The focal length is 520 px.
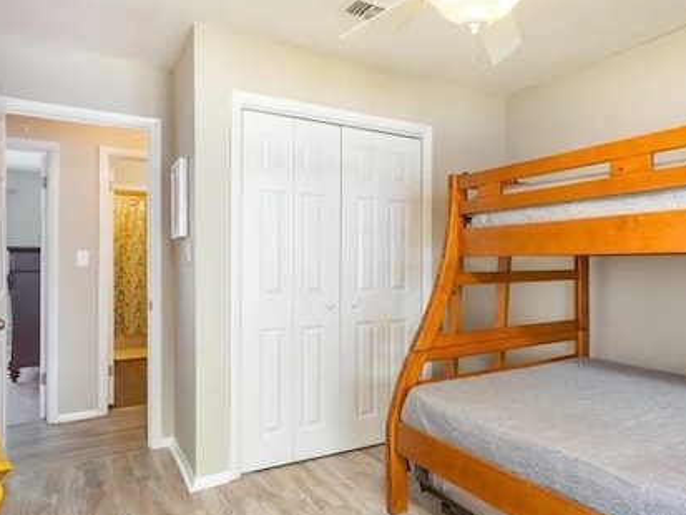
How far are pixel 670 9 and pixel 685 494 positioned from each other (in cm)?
226

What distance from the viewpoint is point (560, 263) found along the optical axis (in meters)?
3.16

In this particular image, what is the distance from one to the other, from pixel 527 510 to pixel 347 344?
175cm

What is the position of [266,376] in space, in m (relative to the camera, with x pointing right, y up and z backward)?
(-0.41, -0.66, -2.94)

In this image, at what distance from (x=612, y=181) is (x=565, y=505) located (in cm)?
104

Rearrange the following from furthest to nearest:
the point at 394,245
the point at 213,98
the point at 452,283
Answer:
the point at 394,245 → the point at 213,98 → the point at 452,283

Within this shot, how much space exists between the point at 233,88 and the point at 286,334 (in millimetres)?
1348

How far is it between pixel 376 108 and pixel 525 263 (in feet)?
4.66

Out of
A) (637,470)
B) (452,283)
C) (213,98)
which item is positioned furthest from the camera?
(213,98)

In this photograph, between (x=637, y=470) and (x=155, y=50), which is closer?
(x=637, y=470)

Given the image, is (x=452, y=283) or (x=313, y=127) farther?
(x=313, y=127)

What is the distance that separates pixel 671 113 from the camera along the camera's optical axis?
2.55 m

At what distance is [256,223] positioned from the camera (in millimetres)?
2912

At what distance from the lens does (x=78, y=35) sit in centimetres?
297

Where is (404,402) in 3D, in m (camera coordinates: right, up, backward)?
(0.28, -0.64, -2.24)

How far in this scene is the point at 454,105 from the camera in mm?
3520

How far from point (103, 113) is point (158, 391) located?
1.67 m

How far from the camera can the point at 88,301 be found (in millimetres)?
4109

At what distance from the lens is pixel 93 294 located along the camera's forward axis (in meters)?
4.13

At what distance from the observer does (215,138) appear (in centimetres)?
279

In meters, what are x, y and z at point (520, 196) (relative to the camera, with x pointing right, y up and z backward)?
(0.72, 0.25, -2.02)

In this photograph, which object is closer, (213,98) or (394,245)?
(213,98)

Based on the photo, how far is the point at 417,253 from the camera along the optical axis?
338 centimetres
